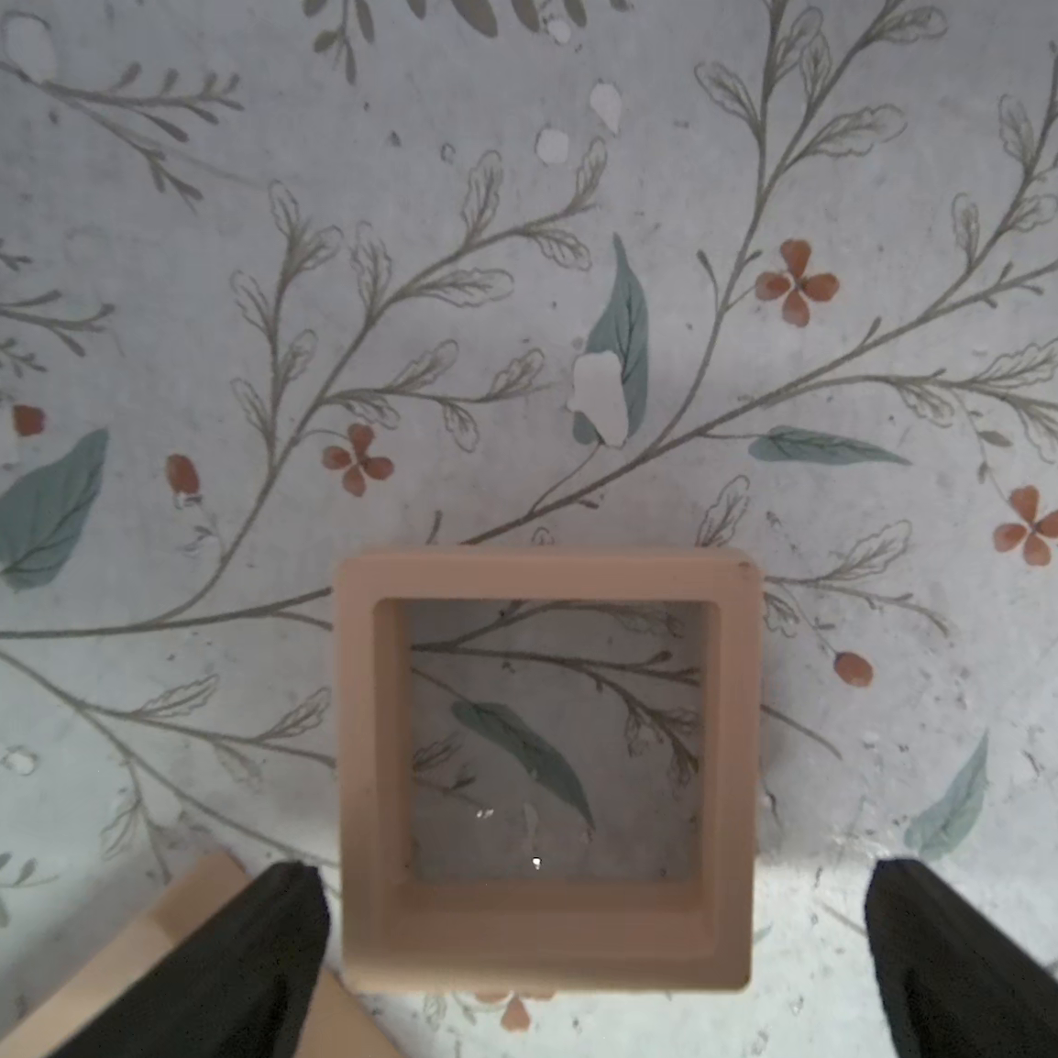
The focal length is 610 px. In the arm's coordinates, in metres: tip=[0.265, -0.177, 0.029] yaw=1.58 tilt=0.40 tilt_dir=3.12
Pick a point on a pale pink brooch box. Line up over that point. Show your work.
Pale pink brooch box: pixel (545, 762)
Where the gripper would land: (611, 819)
Error right in the picture ≈ -0.013 m
Error up in the picture ≈ 0.011 m
Picture right, in the arm's axes = (cos(yaw), sin(yaw)) = (cos(1.58), sin(1.58)) = (-0.009, 1.000)
Picture up, in the arm's axes = (-sin(yaw), cos(yaw)) = (-1.000, -0.009)
Move = error right · picture right + error up · picture up = -0.013 · (-0.009, 1.000) + 0.011 · (-1.000, -0.009) = (-0.011, -0.013) m
New position = tip + move = (0.265, -0.177) + (-0.011, -0.013) = (0.254, -0.190) m
Distance to move = √((-0.011)² + (-0.013)²) = 0.017 m
Already lined up (within 0.02 m)? 0.017 < 0.02, so yes
